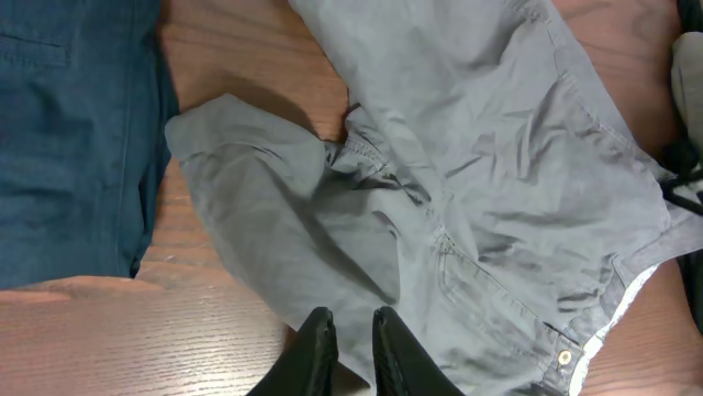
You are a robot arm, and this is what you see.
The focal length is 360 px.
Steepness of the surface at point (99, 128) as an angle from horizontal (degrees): 20°
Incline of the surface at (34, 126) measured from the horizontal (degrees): 6°
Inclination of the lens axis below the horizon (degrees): 73°
